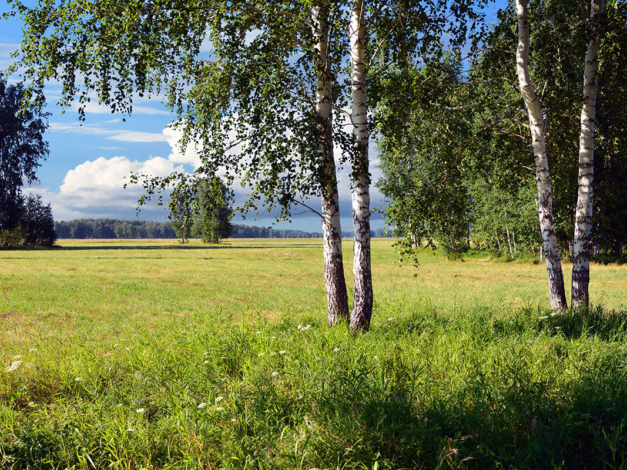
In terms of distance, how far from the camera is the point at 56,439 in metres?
3.80

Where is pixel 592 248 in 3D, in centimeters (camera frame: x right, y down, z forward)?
(2074, 99, 3035)

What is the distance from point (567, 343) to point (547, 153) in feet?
21.7

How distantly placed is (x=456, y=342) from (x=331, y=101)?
443 centimetres

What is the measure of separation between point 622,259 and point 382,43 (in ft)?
105

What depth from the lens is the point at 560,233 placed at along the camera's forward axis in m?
25.7

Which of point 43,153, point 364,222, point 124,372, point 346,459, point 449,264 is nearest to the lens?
point 346,459

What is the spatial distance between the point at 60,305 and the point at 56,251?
42.9 m

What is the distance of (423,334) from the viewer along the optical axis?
21.1 feet

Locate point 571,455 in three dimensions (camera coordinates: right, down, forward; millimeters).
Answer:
(2275, 1945, 3589)

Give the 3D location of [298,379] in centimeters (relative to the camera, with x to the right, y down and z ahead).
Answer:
(-18, 167, 458)

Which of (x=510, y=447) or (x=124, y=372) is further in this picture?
(x=124, y=372)

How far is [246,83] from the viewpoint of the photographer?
6084 mm

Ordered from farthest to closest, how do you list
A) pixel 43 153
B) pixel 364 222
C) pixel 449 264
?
pixel 43 153
pixel 449 264
pixel 364 222

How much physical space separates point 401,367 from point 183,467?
2997mm

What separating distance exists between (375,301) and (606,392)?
6.32 meters

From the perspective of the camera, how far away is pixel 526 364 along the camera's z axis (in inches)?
205

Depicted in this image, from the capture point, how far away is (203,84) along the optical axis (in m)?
8.01

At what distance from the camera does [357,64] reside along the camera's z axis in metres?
7.04

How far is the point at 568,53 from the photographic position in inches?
377

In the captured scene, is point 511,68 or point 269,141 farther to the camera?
point 511,68

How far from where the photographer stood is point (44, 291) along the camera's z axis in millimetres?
17500

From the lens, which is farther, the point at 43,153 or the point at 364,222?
the point at 43,153
